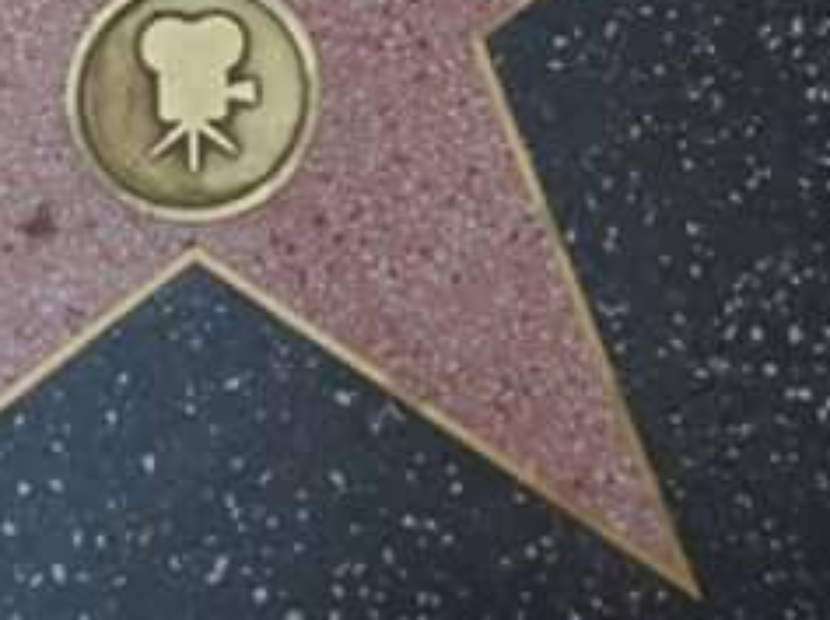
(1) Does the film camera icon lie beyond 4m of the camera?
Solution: Nope.
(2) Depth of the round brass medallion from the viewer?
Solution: 1.72m.
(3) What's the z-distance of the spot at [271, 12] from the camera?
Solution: 1.74m.
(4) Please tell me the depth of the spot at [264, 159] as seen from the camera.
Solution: 1.71m.
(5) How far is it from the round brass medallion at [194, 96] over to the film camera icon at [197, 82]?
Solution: 0.01m.
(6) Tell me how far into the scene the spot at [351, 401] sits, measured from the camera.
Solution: 1.68m.
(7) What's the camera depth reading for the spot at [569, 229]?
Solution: 1.70m.
